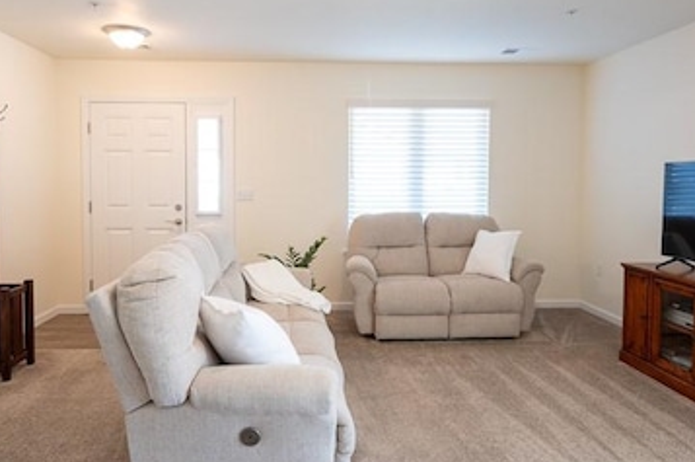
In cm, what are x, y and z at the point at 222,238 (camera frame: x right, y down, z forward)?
(-85, 4, 341)

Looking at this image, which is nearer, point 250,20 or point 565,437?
point 565,437

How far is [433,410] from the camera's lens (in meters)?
2.95

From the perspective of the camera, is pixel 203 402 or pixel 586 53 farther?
pixel 586 53

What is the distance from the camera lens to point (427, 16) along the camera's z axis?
11.5ft

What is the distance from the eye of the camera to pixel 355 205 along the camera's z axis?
514 centimetres

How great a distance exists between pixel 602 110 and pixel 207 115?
3814mm

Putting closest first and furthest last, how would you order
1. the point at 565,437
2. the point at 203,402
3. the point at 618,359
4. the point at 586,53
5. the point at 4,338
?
the point at 203,402, the point at 565,437, the point at 4,338, the point at 618,359, the point at 586,53

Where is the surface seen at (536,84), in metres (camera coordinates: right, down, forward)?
(1.90, -1.50, 5.18)

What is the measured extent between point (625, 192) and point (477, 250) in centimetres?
140

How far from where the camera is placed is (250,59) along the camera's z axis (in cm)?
476

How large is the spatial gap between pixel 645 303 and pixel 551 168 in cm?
206

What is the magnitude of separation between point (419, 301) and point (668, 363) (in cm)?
167

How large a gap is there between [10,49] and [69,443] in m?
3.18

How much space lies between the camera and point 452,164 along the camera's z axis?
520 cm

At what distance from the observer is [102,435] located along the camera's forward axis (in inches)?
102

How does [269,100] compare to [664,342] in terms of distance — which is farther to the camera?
[269,100]

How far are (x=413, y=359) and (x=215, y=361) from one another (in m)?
2.06

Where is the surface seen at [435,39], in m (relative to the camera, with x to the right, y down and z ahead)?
(0.71, -1.58, 4.13)

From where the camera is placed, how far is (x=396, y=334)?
4.18 m

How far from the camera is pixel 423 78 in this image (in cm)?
508

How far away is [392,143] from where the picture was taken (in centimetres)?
512

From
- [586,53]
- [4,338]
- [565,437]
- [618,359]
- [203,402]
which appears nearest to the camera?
[203,402]
